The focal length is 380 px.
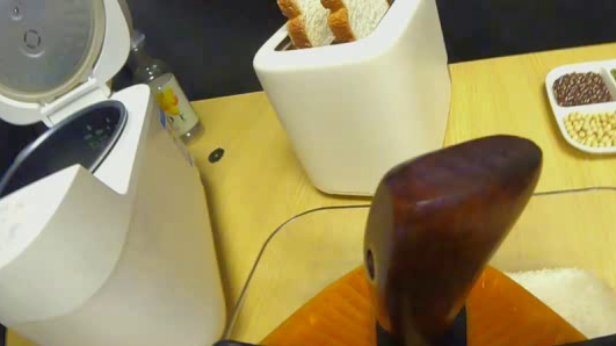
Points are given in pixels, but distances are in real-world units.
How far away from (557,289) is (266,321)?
0.215 meters

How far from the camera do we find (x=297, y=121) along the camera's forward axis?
0.955 ft

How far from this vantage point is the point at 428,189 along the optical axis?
0.061 m

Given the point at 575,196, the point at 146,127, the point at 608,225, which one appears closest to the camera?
the point at 608,225

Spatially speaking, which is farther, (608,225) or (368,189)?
(368,189)

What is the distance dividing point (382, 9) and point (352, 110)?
0.108 meters

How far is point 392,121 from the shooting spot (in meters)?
0.267

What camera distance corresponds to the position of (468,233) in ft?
0.202

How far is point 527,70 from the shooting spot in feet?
1.265

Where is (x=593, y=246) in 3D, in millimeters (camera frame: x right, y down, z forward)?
(195, 75, 206)

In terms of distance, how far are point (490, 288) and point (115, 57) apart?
419mm

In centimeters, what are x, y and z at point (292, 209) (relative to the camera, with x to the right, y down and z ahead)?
(-1.6, 4.2, 37.2)

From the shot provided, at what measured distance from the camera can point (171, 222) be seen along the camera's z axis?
0.855ft

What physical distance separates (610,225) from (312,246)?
246 mm

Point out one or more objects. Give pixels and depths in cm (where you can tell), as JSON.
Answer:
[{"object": "dark wooden spoon", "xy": [446, 235], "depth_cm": 6.2}, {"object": "little bottle", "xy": [167, 95], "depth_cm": 49.0}, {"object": "white rice cooker", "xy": [92, 246]}, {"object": "white toaster", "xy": [359, 95], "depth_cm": 25.0}, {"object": "clear container", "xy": [277, 258]}]

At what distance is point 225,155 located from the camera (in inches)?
19.30

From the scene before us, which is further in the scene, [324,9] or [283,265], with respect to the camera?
[283,265]

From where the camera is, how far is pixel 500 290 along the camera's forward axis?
4.13 inches
